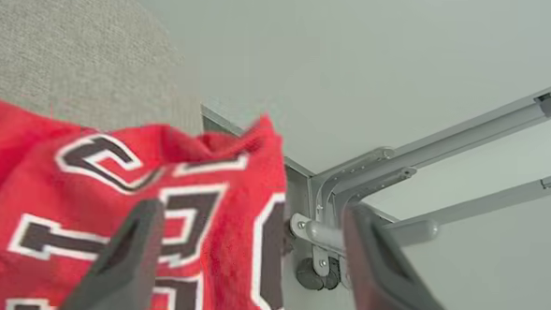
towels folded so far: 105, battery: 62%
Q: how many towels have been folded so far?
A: 105 towels
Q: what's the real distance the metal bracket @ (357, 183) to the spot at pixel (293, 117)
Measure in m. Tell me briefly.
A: Close to 0.176 m.
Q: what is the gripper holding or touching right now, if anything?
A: looks like the red cloth
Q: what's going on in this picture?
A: a red cloth with black and white lettering is seen up close between blurry gripper fingers, with pale panels, a grey metal frame and a beige textured surface around it.
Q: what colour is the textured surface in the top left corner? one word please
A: beige
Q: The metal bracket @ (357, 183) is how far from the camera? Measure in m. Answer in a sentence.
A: That's 0.836 m.
